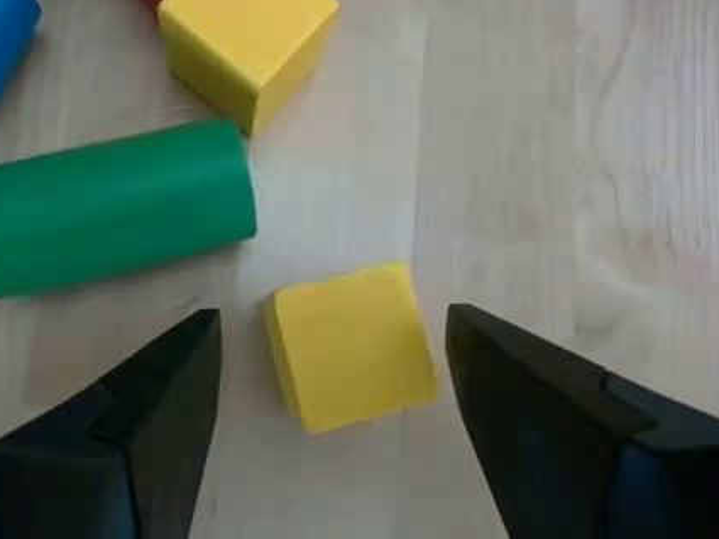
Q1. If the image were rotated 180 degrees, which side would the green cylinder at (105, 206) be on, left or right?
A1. Right

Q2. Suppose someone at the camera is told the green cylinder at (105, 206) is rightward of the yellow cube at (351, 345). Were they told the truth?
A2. No

